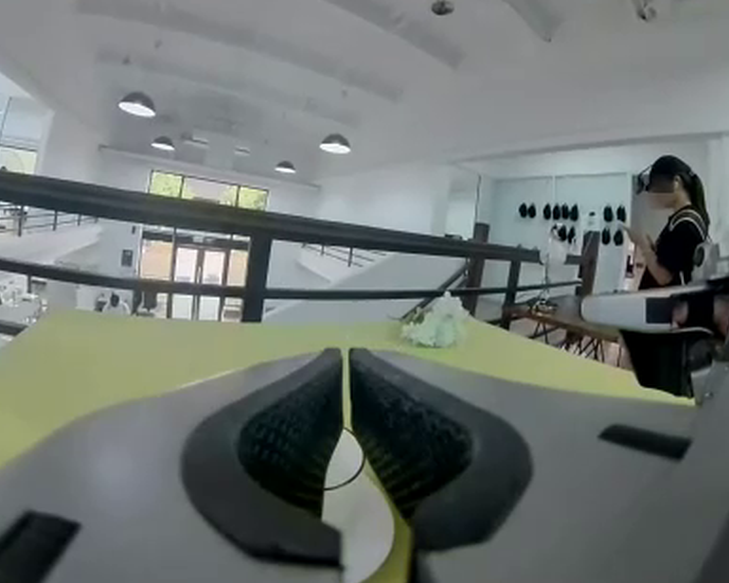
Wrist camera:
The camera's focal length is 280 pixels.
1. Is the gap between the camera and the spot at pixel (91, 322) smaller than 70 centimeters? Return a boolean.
true
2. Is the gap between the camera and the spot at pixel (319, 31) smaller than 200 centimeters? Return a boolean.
false
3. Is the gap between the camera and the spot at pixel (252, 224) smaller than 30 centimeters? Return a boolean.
false
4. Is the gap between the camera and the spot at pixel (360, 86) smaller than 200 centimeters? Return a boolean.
false
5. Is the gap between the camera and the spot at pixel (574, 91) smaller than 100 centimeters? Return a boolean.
false
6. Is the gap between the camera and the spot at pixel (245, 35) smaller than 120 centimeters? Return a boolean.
false
